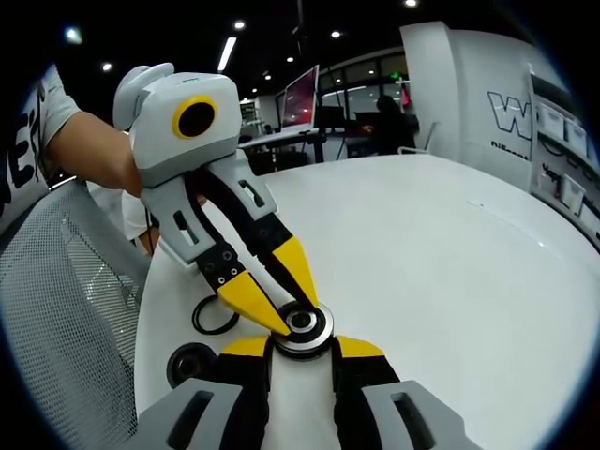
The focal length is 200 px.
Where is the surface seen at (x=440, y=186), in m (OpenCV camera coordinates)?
(0.334, -0.126, 0.388)

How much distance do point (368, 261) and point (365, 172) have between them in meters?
0.38

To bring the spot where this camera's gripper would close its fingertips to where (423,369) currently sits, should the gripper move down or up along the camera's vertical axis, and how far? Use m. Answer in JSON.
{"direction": "down", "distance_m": 0.025}

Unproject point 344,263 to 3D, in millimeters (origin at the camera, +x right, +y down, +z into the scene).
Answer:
(41, 26, 192)

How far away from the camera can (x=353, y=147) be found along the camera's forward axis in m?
1.76

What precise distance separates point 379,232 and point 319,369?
18.0 cm

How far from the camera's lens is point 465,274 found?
15.4 cm

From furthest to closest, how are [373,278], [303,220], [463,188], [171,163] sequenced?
[463,188]
[303,220]
[373,278]
[171,163]

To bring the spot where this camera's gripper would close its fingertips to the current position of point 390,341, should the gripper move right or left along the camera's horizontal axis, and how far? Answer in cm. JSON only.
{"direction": "right", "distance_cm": 5.7}

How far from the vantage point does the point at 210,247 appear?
103mm

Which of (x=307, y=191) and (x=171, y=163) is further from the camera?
(x=307, y=191)

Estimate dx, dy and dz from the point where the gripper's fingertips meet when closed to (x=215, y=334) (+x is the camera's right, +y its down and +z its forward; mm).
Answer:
(-72, 13, 6)

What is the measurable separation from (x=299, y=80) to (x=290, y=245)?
760 mm

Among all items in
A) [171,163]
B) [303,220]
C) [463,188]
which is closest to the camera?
[171,163]

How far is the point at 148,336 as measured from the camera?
122 mm

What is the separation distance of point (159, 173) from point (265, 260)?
8.4cm

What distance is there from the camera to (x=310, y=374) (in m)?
0.10

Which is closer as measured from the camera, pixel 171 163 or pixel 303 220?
pixel 171 163

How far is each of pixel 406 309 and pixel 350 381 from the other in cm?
9.7

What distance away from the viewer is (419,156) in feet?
2.53

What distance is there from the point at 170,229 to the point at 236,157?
2.54 inches

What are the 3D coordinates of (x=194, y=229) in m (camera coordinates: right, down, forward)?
(-0.061, -0.005, 0.101)

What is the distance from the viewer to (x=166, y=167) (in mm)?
82

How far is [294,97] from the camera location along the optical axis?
24.92 inches

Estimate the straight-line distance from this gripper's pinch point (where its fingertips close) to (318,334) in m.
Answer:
0.02

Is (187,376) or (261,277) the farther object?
(261,277)

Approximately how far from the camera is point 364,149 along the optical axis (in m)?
1.78
